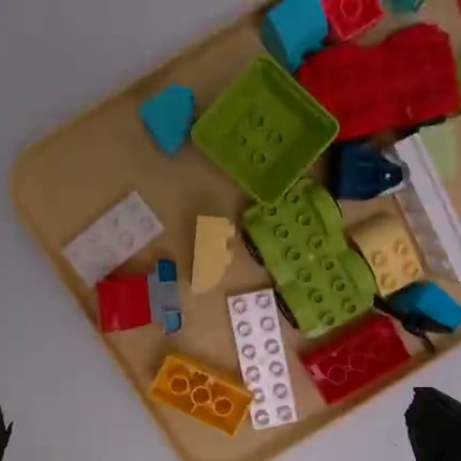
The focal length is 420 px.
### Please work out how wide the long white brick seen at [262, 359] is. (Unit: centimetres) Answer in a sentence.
I'd estimate 3.2 cm.

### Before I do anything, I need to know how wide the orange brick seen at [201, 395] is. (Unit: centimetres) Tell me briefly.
Maybe 3.4 cm.

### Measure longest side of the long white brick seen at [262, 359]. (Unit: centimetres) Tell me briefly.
Approximately 9.6 cm.

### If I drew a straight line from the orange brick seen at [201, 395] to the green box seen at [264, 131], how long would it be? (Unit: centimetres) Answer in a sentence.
My estimate is 17.4 cm.

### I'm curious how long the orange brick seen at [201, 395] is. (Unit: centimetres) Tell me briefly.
About 6.5 cm.

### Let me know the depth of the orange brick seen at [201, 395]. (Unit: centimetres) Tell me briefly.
27.6 cm from the camera.

